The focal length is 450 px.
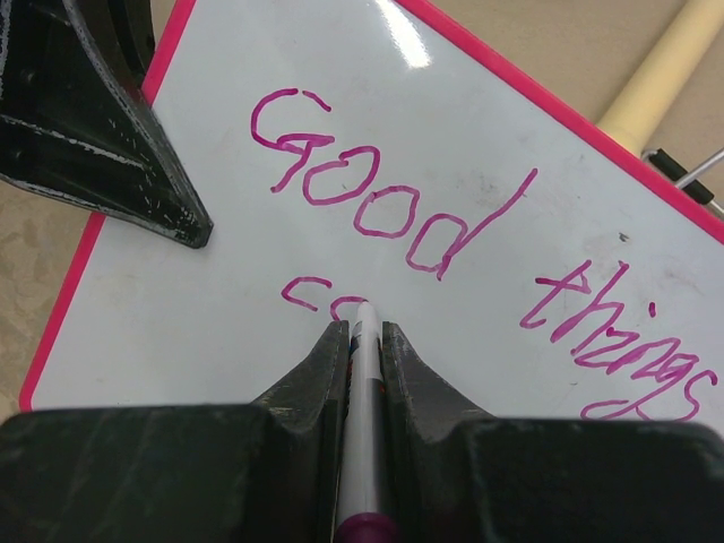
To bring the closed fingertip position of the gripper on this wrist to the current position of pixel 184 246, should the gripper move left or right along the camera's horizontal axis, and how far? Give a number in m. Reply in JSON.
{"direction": "left", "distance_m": 0.074}

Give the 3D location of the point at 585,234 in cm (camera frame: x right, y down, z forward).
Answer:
(7.9, -1.6, 16.2)

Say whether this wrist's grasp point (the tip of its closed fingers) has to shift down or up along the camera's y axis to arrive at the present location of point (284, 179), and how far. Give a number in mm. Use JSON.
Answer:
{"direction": "up", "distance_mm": 55}

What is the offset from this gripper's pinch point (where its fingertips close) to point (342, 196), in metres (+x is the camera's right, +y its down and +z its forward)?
(-0.009, -0.049, 0.018)

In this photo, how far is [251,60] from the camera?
15.4 centimetres

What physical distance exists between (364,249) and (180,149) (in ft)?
0.26

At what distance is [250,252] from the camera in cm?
18.2

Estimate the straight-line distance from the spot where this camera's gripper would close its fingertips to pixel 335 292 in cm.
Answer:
3.8

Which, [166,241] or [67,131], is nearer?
[67,131]

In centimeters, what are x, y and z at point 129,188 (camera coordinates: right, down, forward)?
(-9.3, -3.5, 17.0)

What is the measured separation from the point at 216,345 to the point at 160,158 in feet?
0.27

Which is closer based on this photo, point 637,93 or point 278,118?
point 278,118

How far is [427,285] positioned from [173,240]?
0.10 metres

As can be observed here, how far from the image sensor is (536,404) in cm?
18.9

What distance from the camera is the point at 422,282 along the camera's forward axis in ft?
0.58

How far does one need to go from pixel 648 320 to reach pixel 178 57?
202 millimetres

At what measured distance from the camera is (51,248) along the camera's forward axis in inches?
11.27

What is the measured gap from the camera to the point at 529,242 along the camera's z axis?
16.5 centimetres

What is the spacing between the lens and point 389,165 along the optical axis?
0.16 metres

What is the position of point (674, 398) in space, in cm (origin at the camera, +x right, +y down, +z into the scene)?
(12.7, 5.0, 18.4)

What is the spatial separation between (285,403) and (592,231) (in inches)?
5.24

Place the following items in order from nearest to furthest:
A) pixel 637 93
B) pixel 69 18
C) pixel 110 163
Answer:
pixel 69 18, pixel 110 163, pixel 637 93

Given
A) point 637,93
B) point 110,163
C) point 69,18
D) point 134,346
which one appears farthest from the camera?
point 637,93

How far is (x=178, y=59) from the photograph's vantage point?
0.16m

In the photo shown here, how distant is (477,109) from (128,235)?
0.15 metres

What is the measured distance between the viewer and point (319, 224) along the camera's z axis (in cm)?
17.3

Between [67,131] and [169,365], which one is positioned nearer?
[67,131]
